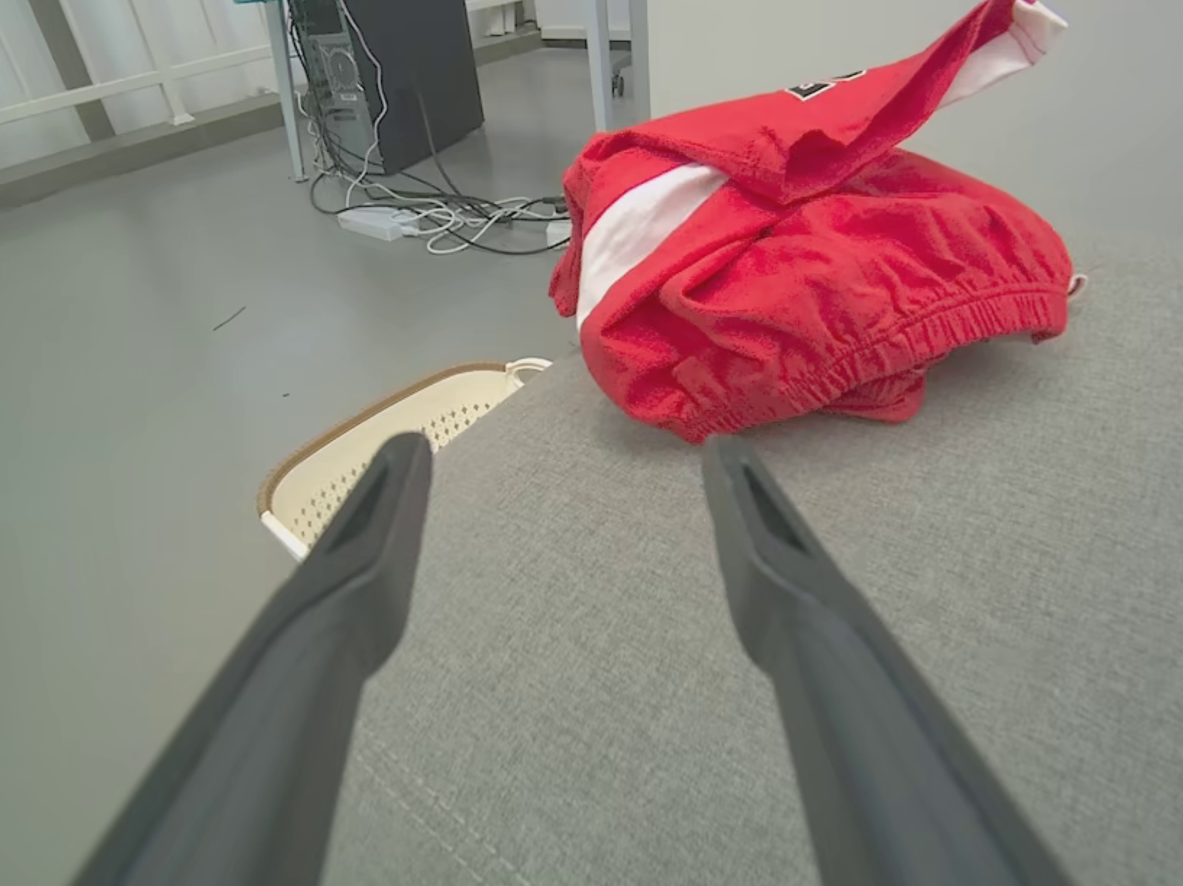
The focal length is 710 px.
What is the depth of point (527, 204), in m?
1.48
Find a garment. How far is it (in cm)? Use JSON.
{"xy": [820, 283], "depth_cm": 24.1}
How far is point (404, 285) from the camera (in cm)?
125.8
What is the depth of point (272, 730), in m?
0.06
